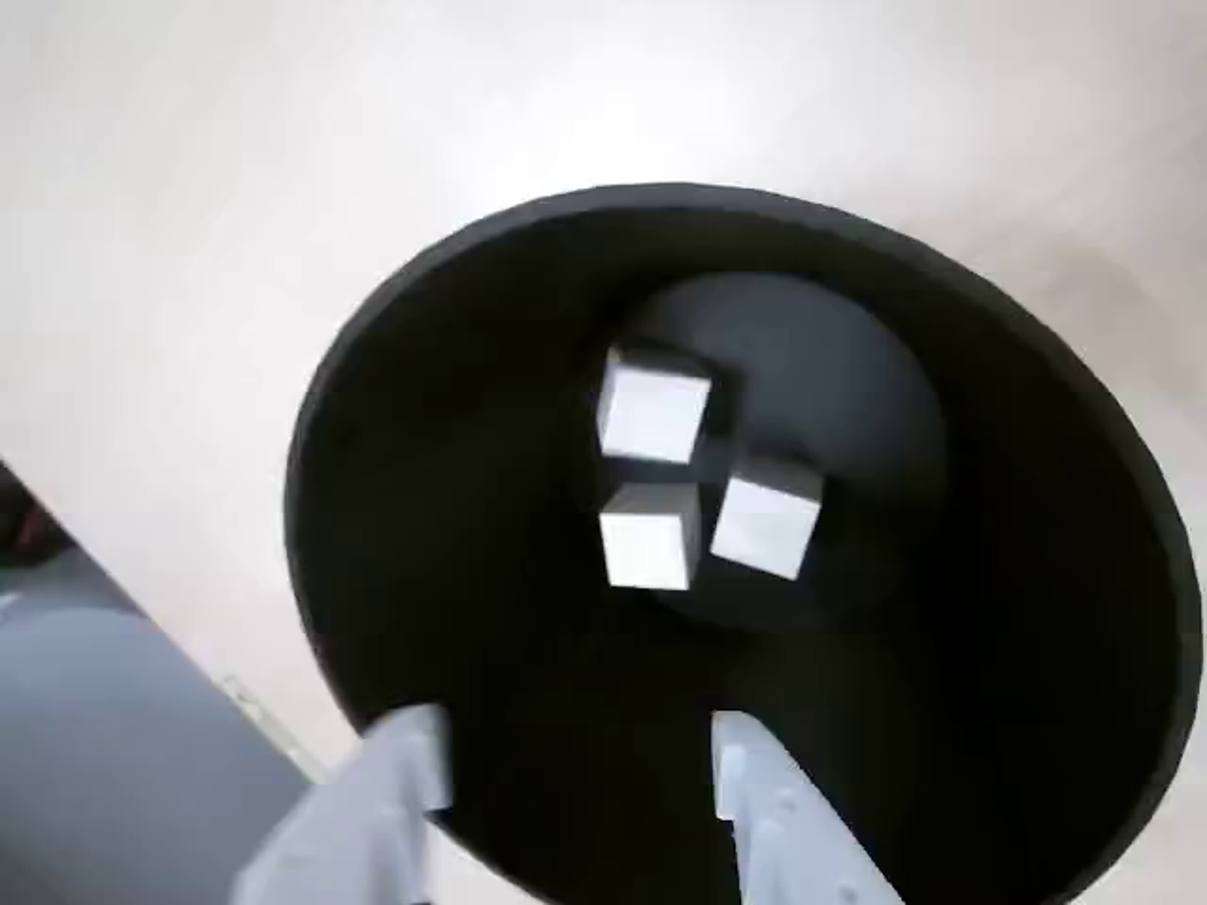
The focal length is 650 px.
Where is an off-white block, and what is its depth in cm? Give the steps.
Pixel: (655, 394)
Opposite edges: (644, 459), (661, 356)
Span in the image = √((661 − 644)² + (459 − 356)²) = 104 px
True span ≈ 3.1 cm
Depth = focal length × true span / span in the image = 650 × 3.1 / 104 = 19.4 cm
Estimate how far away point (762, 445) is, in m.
0.20
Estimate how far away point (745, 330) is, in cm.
19.3
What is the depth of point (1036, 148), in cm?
15.5
